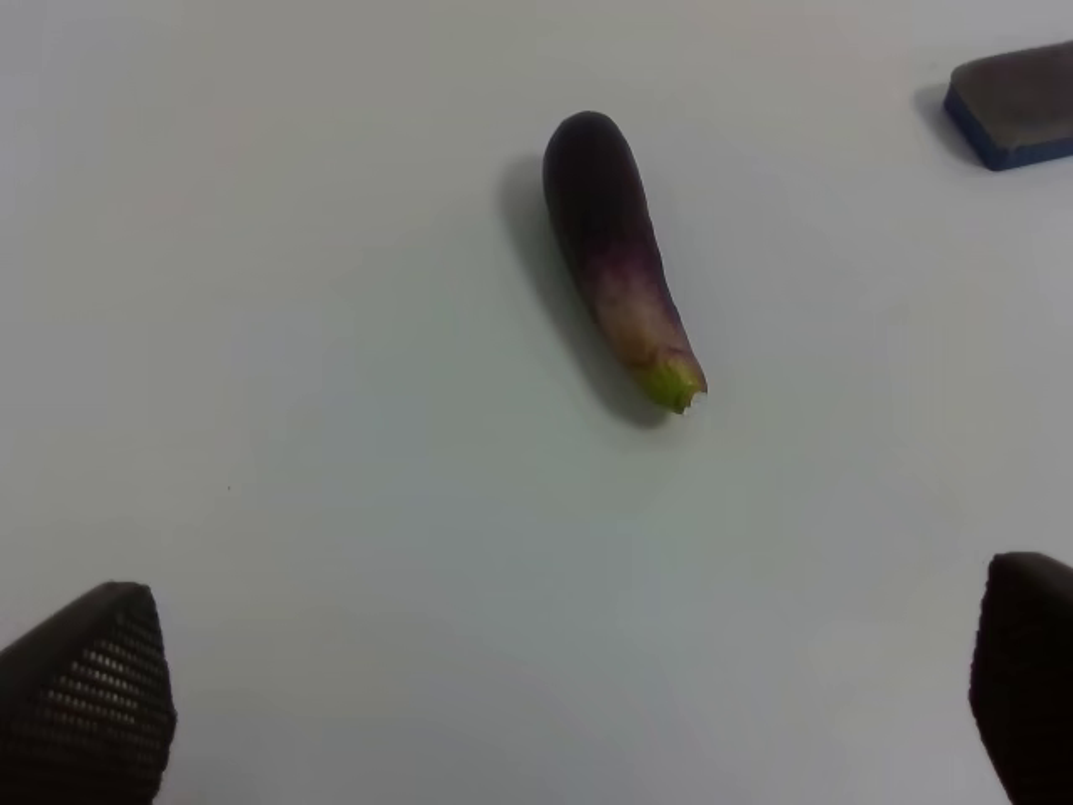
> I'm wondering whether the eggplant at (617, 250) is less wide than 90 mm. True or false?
True.
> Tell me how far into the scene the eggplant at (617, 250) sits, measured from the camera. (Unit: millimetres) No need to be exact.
416 mm.
